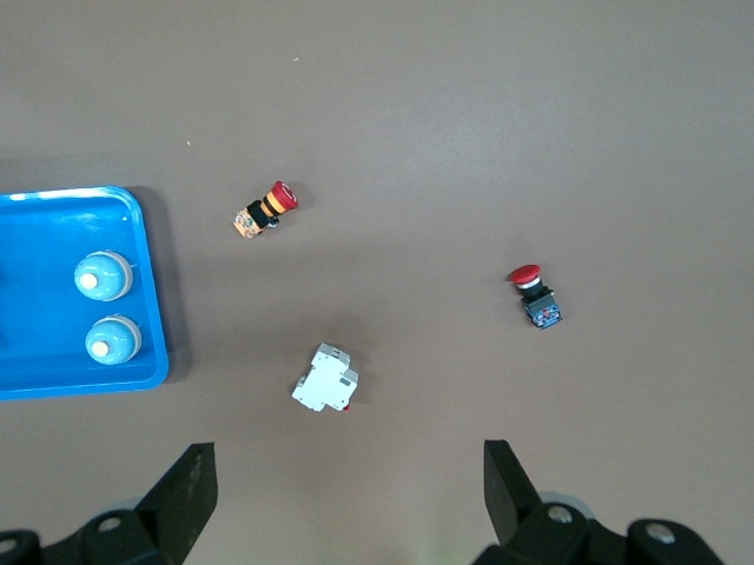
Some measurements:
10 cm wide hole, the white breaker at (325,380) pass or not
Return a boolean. true
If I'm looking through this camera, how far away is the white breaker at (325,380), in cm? 58.7 cm
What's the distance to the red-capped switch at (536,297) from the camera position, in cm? 57.4 cm
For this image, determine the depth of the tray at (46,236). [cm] 58.8 cm
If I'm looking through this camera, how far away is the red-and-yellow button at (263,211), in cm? 55.3 cm
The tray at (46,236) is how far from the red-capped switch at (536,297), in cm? 63.7 cm
